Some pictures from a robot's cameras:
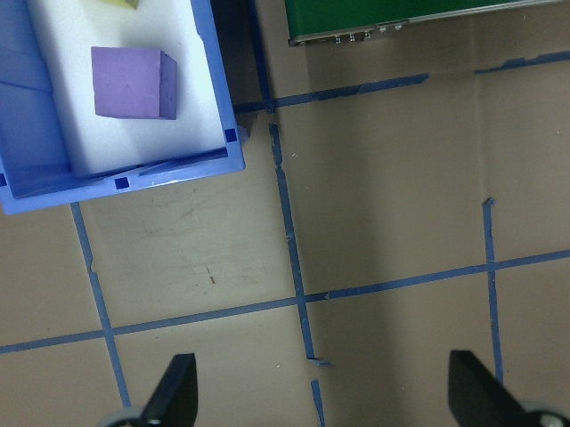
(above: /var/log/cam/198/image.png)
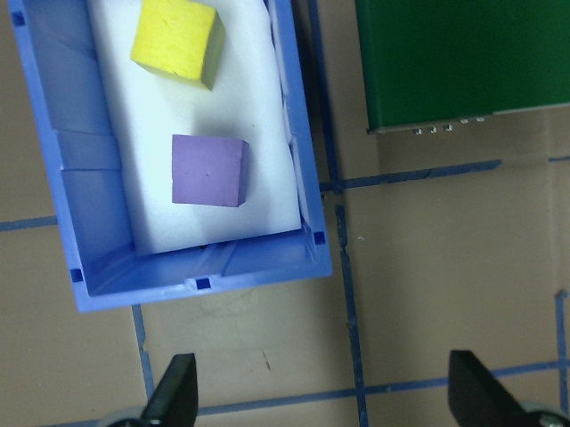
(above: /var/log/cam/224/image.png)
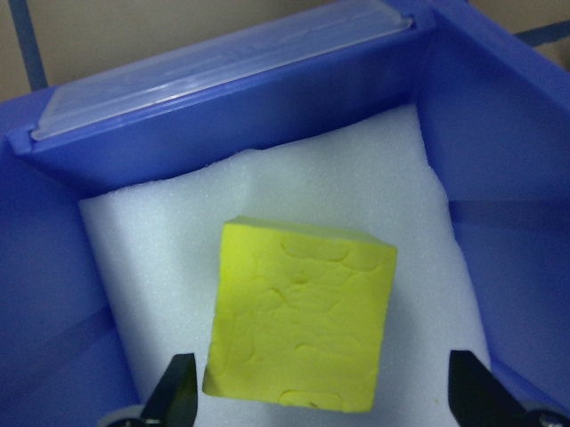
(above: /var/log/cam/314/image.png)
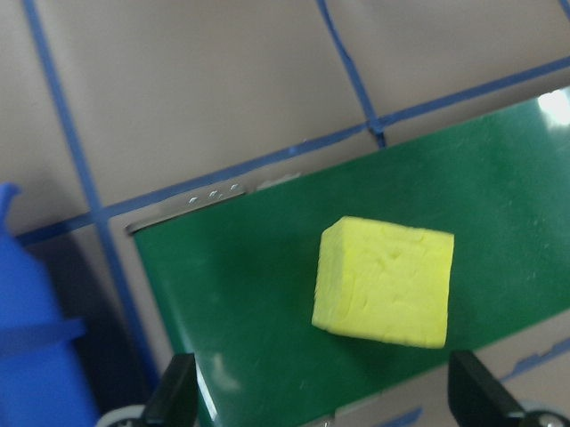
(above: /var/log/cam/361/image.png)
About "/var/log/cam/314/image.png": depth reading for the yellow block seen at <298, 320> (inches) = 5.5
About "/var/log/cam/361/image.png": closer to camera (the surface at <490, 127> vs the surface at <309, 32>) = surface at <490, 127>
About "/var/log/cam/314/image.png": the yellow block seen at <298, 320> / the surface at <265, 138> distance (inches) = 3.7
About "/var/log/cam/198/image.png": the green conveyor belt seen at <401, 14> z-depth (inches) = 15.3
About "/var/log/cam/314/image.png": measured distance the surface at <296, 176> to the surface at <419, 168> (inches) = 2.3
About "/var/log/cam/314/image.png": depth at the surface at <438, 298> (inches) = 7.8
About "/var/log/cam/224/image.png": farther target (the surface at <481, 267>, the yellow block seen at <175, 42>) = surface at <481, 267>
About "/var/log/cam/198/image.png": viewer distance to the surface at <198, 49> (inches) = 16.7
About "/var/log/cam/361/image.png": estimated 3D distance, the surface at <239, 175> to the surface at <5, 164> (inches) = 7.9
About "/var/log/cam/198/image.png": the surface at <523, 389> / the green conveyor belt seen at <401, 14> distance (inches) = 19.6
